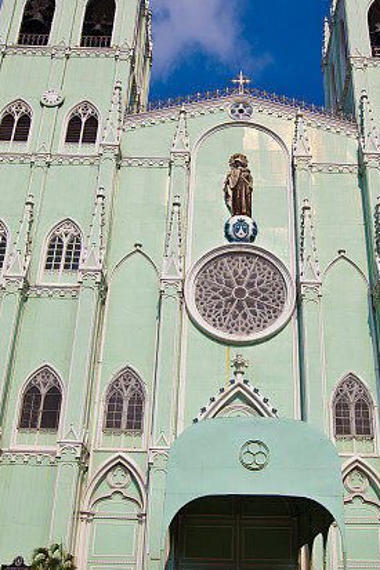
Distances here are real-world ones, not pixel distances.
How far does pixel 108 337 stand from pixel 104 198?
5164mm

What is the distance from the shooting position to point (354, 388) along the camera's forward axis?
21.2 meters

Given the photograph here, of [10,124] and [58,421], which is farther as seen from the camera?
[10,124]

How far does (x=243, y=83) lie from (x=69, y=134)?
7332 millimetres

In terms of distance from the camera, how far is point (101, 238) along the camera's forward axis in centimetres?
2314

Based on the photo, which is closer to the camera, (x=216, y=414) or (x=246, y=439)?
(x=246, y=439)

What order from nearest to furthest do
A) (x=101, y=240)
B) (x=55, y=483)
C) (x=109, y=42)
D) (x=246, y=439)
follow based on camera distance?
(x=246, y=439) < (x=55, y=483) < (x=101, y=240) < (x=109, y=42)

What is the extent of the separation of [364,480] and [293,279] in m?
7.30

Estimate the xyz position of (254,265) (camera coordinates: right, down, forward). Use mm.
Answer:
(2374, -698, 23750)

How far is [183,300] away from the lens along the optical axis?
22737 mm

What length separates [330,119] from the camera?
86.7 feet

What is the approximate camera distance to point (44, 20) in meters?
30.0

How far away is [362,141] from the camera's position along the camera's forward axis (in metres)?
25.5

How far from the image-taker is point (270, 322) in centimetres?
2275

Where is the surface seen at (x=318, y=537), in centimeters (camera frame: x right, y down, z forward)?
(389, 765, 1945)

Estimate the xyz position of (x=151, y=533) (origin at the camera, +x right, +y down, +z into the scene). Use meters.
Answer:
(-1.08, 7.05, 18.55)

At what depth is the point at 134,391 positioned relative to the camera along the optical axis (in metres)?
21.4

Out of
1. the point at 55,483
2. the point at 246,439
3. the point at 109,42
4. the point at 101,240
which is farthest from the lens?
the point at 109,42

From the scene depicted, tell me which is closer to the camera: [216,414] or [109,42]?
[216,414]

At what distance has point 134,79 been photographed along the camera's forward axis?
30.5 m

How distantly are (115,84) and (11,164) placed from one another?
5.34 meters

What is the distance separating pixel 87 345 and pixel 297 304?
722 centimetres

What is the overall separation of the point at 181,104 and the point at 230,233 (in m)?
6.36
